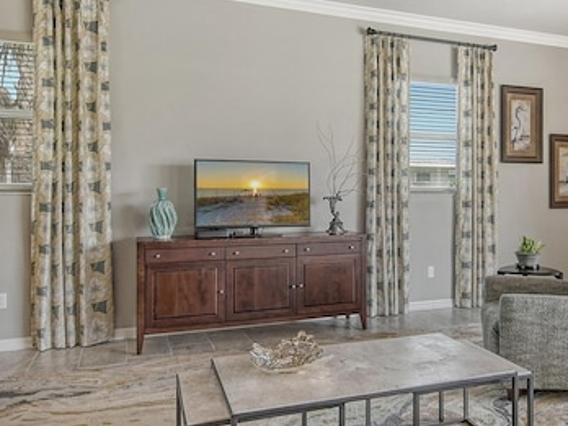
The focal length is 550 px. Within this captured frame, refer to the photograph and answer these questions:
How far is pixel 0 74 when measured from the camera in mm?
4510

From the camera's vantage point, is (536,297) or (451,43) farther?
(451,43)

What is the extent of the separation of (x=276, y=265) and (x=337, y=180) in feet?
3.62

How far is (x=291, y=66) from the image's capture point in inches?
198

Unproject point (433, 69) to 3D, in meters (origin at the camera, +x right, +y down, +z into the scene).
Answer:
(1.52, -1.46, 5.38)

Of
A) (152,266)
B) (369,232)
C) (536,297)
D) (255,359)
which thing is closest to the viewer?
(255,359)

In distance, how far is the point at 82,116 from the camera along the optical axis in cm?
447

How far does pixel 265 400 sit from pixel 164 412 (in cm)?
134

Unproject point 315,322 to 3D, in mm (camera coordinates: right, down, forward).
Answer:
(313, 994, 5115)

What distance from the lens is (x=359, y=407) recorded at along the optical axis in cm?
312

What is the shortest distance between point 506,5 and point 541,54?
1.21 metres

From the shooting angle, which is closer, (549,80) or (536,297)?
(536,297)

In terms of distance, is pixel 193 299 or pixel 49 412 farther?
pixel 193 299

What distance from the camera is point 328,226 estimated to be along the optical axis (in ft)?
16.8

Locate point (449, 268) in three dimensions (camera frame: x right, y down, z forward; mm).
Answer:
(1720, 575, 5543)

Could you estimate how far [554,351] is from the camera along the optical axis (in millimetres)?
2931

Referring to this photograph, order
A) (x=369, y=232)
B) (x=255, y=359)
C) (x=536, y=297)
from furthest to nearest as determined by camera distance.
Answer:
(x=369, y=232) → (x=536, y=297) → (x=255, y=359)

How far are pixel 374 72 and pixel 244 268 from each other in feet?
7.24

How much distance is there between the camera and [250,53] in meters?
4.92

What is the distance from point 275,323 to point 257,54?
238 cm

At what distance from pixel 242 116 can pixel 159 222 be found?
3.90 ft

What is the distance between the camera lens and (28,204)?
457 centimetres

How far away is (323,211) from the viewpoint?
5.16 metres
